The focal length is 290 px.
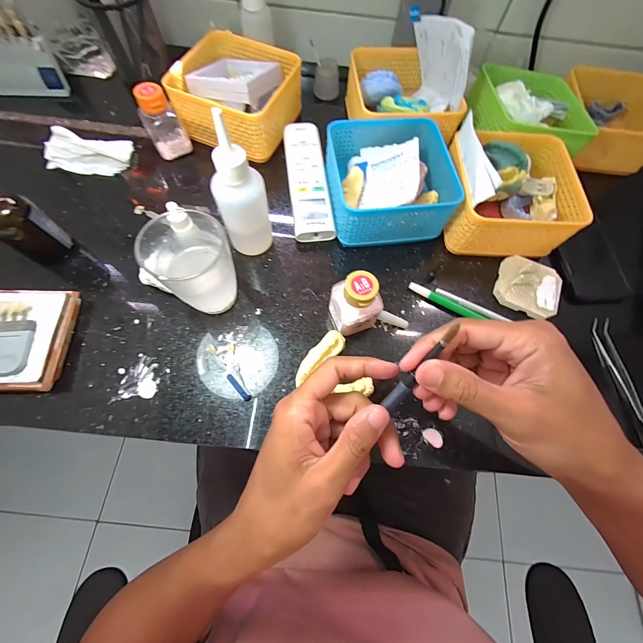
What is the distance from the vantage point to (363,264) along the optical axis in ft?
1.125

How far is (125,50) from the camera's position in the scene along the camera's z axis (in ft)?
1.347

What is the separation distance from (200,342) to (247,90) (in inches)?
11.68

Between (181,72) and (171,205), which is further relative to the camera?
(181,72)

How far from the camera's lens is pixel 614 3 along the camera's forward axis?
54.8 centimetres

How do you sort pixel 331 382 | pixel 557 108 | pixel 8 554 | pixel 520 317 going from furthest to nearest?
pixel 8 554, pixel 557 108, pixel 520 317, pixel 331 382

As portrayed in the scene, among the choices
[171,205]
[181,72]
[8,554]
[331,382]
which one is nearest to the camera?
[331,382]

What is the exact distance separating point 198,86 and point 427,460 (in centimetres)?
49.3

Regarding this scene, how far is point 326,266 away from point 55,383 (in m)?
0.288

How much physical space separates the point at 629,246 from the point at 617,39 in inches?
19.09

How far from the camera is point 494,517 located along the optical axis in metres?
0.922

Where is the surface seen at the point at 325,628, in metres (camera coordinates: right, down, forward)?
(0.004, 0.288, 0.281)

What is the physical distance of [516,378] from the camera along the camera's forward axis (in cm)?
17.1

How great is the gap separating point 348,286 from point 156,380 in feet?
0.671

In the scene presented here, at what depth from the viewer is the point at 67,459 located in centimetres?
114.0

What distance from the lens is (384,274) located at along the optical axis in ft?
1.108

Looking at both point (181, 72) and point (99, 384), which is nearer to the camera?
point (99, 384)

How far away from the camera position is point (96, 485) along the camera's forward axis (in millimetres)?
1197

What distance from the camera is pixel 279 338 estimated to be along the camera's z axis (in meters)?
0.305

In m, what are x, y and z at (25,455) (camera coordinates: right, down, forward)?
(-1.019, 0.462, 1.035)

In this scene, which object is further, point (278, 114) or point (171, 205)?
point (278, 114)

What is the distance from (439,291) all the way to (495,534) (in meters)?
0.992

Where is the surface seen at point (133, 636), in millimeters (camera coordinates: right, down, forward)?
(-137, 230, 220)
